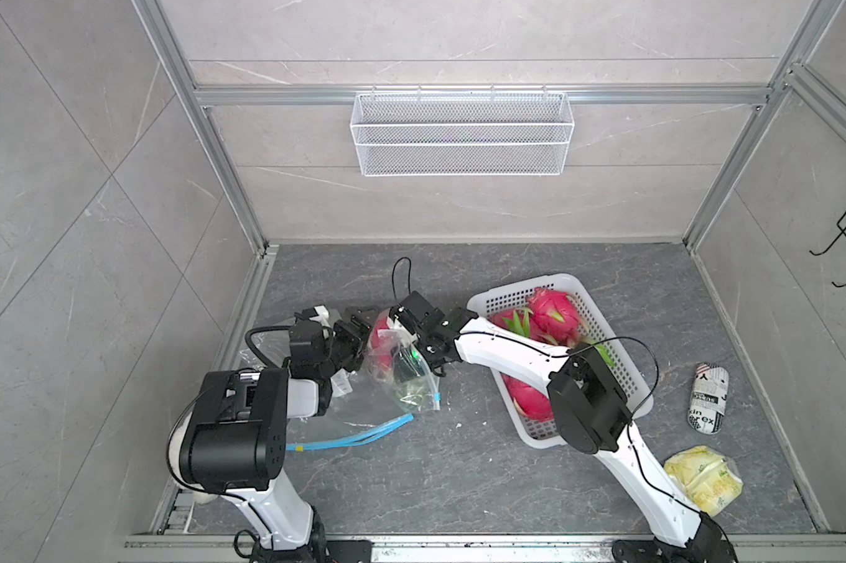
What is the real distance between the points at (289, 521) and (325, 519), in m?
0.24
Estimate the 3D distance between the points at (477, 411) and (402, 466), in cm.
18.3
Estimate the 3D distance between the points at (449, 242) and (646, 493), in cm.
78.3
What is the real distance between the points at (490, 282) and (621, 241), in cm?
40.4
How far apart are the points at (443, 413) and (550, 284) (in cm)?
36.7
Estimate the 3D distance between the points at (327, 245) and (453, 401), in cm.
56.6
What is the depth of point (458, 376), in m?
0.98
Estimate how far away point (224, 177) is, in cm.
106.8
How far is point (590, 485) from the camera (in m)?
0.83
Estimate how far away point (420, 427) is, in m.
0.90
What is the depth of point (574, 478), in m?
0.84
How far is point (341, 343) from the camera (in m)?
0.85
